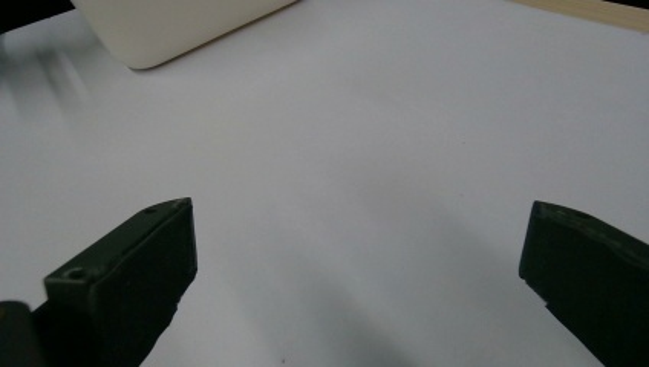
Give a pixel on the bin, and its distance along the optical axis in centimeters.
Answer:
[176,26], 33.3 centimeters

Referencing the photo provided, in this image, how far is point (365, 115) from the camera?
0.841 ft

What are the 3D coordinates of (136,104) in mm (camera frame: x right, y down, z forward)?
(-176, -74, 312)

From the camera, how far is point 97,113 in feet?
1.026

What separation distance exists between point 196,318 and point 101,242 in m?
0.123

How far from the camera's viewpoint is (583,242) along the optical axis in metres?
0.070

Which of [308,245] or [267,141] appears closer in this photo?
[308,245]

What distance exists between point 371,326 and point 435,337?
2.9 cm

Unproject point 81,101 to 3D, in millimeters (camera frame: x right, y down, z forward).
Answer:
(-242, -82, 330)

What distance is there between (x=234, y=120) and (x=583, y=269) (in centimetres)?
25.3

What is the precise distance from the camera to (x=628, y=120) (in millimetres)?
215

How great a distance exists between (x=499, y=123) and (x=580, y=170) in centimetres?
5.7

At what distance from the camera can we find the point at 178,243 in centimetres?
7.9

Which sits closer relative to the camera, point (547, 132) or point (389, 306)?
point (389, 306)

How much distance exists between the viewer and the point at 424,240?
18.1cm

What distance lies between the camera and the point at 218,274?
0.187m

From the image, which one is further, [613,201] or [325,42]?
[325,42]

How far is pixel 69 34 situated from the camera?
44.7 cm
